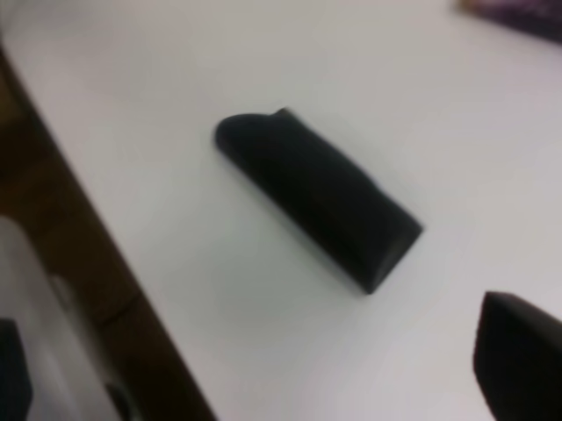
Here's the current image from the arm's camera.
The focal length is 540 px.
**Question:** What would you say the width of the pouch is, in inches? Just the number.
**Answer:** 2.3

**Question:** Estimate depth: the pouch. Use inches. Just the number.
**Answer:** 14.7

